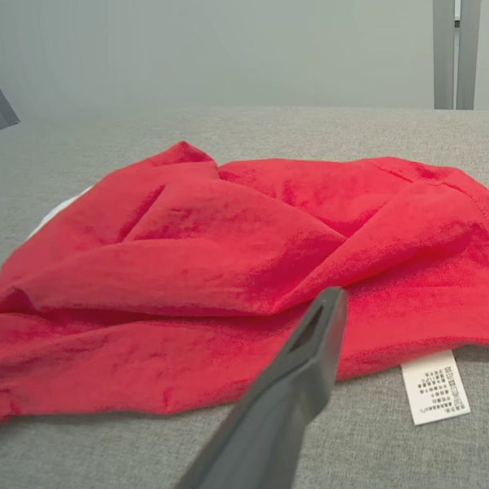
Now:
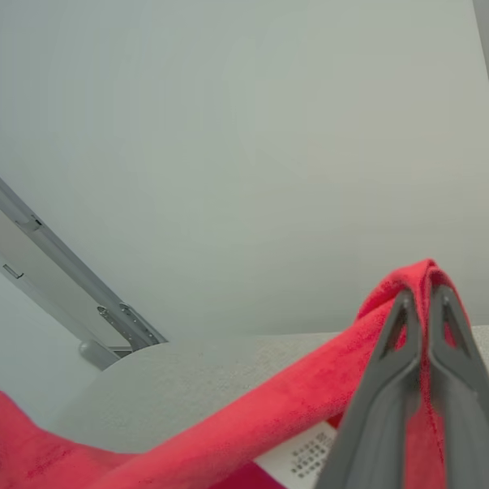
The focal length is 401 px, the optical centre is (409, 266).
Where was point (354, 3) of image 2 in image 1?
out of view
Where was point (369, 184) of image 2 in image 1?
[320, 13]
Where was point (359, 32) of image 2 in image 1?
out of view
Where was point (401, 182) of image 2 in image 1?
[349, 15]
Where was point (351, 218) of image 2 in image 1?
[297, 48]
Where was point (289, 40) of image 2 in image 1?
out of view
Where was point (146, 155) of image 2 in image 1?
out of view
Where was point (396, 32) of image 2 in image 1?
out of view
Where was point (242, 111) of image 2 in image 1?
out of view
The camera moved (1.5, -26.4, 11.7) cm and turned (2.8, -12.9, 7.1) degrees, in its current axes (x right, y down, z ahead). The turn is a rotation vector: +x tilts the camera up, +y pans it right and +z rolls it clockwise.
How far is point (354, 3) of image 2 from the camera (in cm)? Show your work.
In image 1: out of view, so can't triangulate
Estimated depth ≈ 45.6 cm
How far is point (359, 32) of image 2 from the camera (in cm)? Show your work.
In image 1: out of view, so can't triangulate
Estimated depth ≈ 47.4 cm
